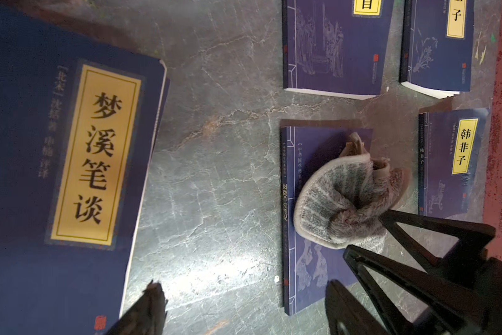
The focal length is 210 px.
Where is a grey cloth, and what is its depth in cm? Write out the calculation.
Position in the image: (344, 198)
Opposite edges: (319, 243), (379, 159)
Apparent size = sqrt((379 - 319)^2 + (243 - 159)^2) = 103 px
Actual size: about 11.2 cm
Distance from the camera = focal length * actual size / apparent size = 210 * 11.2 / 103 = 22.8 cm
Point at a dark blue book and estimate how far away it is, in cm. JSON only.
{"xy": [450, 131], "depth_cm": 36.3}
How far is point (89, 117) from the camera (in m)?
0.118
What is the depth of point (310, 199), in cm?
22.3
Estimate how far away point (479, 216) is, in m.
0.519
